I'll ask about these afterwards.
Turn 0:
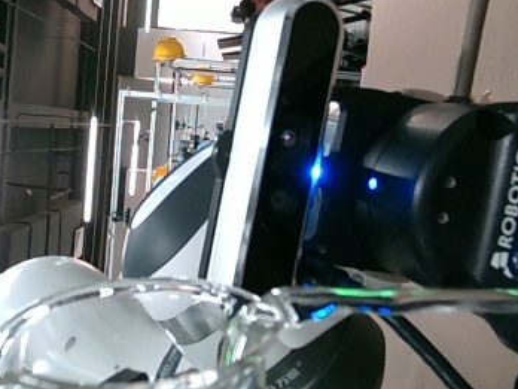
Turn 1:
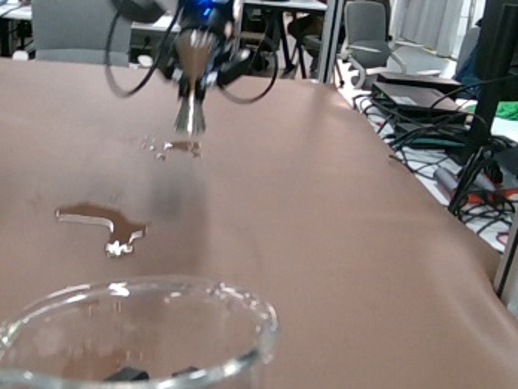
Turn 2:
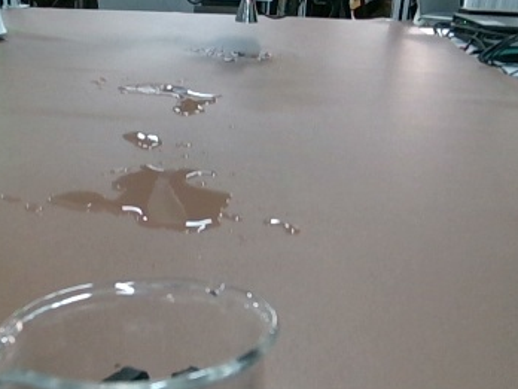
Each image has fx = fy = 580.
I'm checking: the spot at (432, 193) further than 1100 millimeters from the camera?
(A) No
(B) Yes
(A) No
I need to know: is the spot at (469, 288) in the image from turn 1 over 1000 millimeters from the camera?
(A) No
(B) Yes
(A) No
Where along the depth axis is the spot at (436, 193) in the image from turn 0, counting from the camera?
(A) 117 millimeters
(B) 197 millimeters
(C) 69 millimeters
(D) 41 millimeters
(B) 197 millimeters
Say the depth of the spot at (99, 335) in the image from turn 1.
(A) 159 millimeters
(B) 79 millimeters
(A) 159 millimeters
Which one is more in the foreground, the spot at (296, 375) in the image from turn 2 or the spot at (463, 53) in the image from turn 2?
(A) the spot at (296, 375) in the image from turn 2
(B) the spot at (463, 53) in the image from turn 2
(A) the spot at (296, 375) in the image from turn 2
